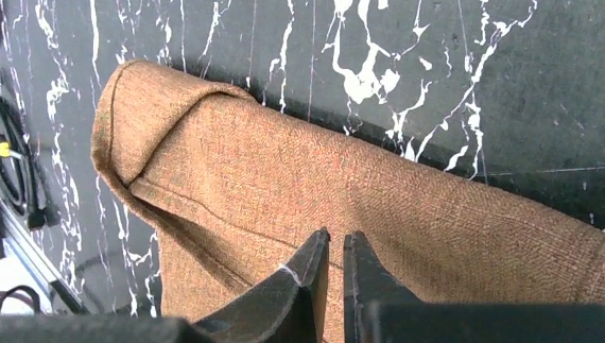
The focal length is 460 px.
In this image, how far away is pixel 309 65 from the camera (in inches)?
7.24

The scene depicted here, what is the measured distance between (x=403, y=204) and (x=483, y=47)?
53mm

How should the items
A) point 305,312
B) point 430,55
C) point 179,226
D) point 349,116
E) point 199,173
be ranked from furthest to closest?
point 179,226
point 199,173
point 349,116
point 430,55
point 305,312

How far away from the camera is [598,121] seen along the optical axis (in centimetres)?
11.2

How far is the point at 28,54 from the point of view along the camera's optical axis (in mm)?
428

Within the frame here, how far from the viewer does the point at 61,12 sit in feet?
1.160

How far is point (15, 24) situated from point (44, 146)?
0.352 ft

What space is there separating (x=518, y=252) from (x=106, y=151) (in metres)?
0.219

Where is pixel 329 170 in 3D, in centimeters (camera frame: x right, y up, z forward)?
(1.0, 0.0, 16.6)

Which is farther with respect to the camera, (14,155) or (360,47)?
(14,155)

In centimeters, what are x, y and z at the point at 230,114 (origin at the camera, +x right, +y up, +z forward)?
(-3.0, 2.4, 20.1)

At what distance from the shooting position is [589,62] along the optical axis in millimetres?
111

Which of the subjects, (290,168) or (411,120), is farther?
(290,168)

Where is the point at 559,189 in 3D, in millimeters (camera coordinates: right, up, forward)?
(73, -5, 123)

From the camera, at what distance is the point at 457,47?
13.7 cm

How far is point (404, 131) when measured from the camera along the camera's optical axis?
0.157 metres

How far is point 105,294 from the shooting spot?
1.430 feet

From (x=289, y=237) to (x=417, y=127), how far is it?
0.244ft

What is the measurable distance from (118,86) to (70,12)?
0.131 metres

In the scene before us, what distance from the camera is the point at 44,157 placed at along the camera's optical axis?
1.534 feet

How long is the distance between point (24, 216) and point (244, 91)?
46.2 cm

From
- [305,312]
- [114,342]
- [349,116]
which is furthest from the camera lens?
[349,116]

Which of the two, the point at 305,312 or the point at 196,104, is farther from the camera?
the point at 196,104
